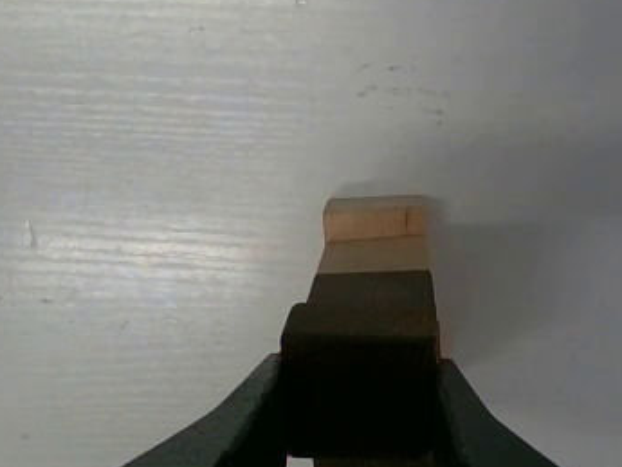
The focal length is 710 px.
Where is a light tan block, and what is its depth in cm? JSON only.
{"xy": [354, 219], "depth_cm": 20.7}
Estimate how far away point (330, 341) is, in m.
0.135
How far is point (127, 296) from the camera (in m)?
0.232
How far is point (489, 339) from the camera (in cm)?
23.5
